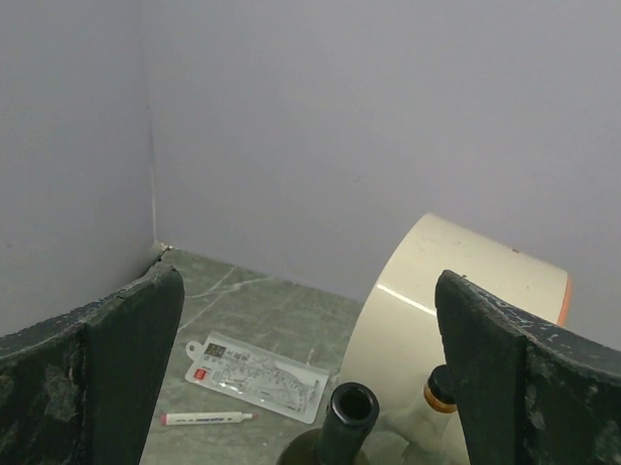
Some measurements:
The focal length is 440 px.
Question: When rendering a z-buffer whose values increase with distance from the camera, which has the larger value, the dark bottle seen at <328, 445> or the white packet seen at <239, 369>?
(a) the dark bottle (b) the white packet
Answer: b

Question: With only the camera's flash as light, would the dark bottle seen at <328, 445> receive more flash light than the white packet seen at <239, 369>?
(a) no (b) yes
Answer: b

